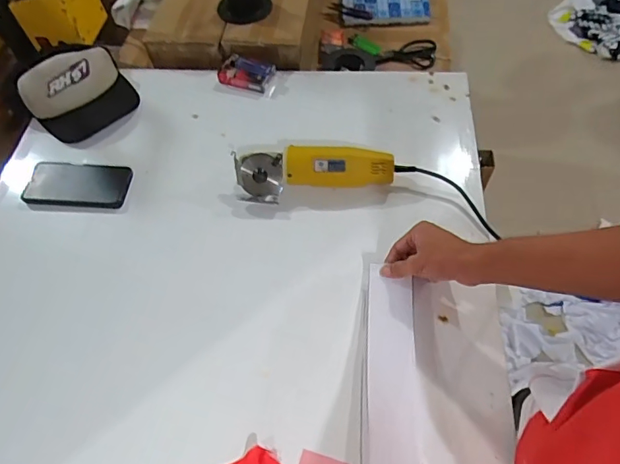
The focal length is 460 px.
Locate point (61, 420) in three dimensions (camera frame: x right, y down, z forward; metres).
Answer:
(-0.322, 0.245, 0.598)

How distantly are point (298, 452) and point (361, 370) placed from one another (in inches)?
4.98

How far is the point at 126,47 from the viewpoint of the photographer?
1.144m

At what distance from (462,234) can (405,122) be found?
0.238m

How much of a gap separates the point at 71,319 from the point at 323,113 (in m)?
0.534

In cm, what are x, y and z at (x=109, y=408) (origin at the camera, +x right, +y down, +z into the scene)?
(-25.9, 22.8, 59.7)

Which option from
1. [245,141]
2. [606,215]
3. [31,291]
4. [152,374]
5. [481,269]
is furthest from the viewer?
[606,215]

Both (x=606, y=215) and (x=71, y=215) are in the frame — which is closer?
(x=71, y=215)

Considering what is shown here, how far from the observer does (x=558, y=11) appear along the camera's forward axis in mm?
2018

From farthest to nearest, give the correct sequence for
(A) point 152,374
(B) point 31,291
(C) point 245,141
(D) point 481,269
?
(C) point 245,141 → (B) point 31,291 → (A) point 152,374 → (D) point 481,269

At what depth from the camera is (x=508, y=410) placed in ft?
1.835

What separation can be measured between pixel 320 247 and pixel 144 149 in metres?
0.371

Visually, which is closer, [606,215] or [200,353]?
[200,353]

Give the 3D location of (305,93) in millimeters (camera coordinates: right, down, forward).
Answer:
(-8, -258, 862)

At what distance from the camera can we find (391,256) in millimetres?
638

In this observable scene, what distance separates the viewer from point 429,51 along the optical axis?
1.053 metres

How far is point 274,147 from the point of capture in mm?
811

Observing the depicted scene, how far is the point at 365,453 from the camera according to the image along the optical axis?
21.28 inches

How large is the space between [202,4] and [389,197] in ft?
2.061

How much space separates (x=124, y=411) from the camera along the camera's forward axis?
59.2cm

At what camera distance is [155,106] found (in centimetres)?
87.3

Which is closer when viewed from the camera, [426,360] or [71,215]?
[426,360]

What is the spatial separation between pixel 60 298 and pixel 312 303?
1.242 ft
